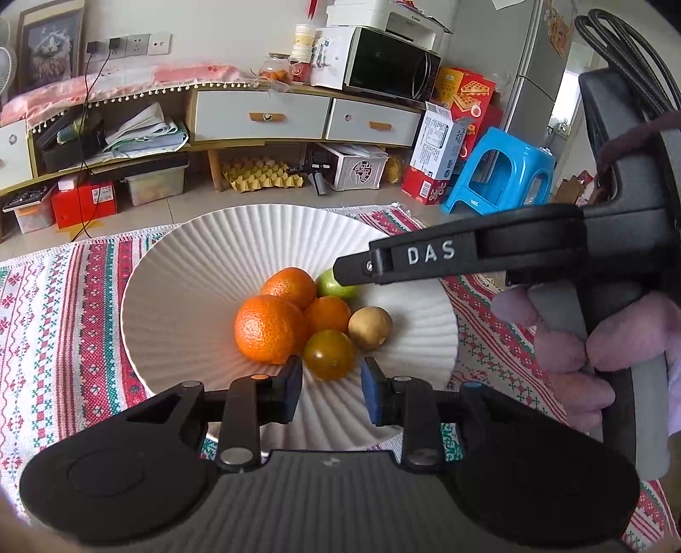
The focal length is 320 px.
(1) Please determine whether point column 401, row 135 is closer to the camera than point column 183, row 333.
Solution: no
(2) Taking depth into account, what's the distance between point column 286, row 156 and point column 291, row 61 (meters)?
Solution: 0.430 m
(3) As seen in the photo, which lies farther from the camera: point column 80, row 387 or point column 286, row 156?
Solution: point column 286, row 156
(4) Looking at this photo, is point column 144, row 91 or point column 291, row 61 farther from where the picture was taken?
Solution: point column 291, row 61
